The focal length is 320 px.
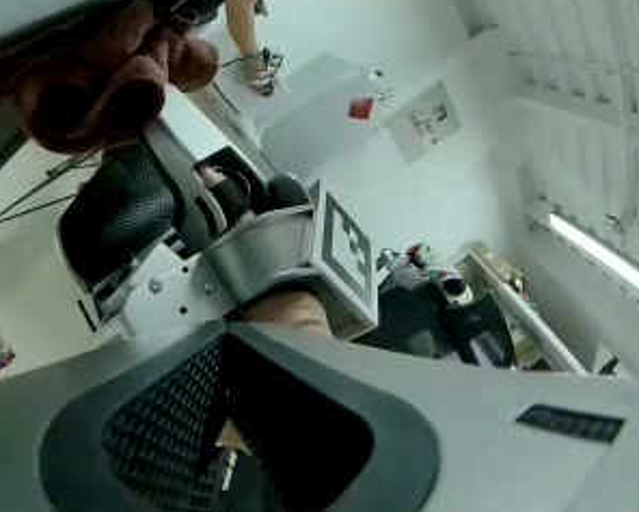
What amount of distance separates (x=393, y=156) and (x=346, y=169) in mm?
415

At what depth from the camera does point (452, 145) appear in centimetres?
270.7

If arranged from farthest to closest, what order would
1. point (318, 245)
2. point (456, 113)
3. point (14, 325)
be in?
point (456, 113), point (14, 325), point (318, 245)

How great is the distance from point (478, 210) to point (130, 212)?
11.841ft

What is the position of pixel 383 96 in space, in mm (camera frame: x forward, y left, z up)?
(2243, -516, 1140)

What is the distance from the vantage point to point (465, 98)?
2.489 m

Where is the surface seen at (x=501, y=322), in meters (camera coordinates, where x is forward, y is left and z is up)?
(1.046, -0.571, -0.228)

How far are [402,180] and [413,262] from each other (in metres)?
1.165

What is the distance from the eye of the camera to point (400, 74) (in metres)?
2.359

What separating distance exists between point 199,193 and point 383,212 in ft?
9.220

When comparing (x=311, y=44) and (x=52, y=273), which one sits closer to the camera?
(x=52, y=273)

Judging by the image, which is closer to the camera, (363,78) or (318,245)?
(318,245)

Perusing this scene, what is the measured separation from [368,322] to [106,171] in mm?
166

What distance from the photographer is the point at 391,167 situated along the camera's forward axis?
2.624 metres

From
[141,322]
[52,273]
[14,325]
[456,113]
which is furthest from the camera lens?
[456,113]

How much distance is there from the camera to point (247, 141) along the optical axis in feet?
4.531

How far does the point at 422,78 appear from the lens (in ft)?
7.491

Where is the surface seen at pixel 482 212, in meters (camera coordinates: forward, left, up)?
(3.353, -1.685, 0.371)

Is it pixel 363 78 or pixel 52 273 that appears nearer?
pixel 52 273

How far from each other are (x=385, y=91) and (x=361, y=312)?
7.990ft

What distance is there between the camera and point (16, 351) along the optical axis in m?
0.692

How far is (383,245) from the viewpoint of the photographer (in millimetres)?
3106

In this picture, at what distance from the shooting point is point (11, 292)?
2.393 ft
